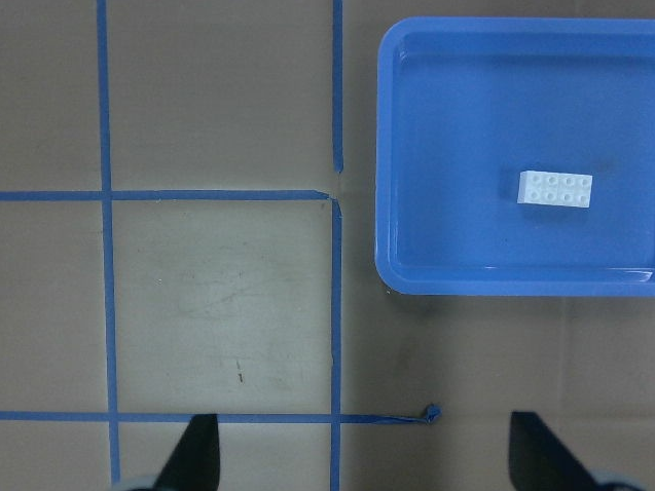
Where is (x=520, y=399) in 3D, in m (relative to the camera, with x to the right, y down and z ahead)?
(0.206, 0.164, 0.506)

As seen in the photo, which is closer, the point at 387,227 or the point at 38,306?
the point at 387,227

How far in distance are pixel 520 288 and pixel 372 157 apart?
0.20 meters

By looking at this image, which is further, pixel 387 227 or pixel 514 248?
pixel 514 248

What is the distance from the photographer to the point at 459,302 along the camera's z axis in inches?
19.70

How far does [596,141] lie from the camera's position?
1.586 ft

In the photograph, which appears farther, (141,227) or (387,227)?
(141,227)

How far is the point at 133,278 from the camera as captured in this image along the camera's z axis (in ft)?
1.67

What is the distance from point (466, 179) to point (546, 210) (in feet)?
0.29

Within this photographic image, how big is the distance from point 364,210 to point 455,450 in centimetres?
27.8

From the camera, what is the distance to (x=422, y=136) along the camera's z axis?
48.7 centimetres

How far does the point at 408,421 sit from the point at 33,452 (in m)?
0.41

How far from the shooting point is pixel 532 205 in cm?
49.0

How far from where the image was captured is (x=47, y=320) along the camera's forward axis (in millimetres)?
514

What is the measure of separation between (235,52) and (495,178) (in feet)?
0.97

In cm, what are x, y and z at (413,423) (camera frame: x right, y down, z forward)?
(9.3, 19.2, 51.1)

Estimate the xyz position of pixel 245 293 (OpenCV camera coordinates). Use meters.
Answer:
(-0.087, 0.051, 0.506)

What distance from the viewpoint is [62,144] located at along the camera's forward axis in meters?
0.50

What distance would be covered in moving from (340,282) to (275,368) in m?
0.12

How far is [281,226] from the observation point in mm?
500

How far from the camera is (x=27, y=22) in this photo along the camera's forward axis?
491mm
